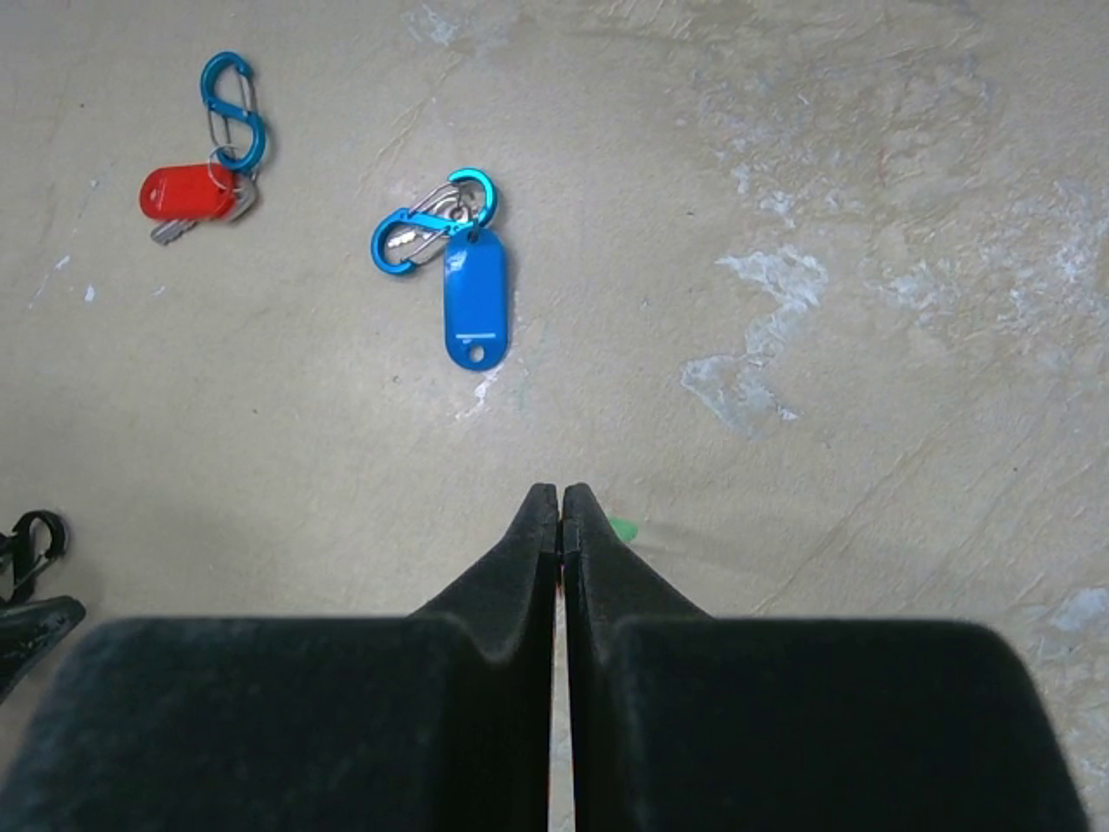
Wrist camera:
If a strip of tape covers one side edge of the picture far enough to hide the blue clip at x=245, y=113 but not the blue-tagged key at x=475, y=267, which edge is it on: right or left? Answer: Left
Someone behind the camera is looking at the blue-tagged key at x=475, y=267. Which way should they turn their head to see the blue clip, left or right? Answer: Left
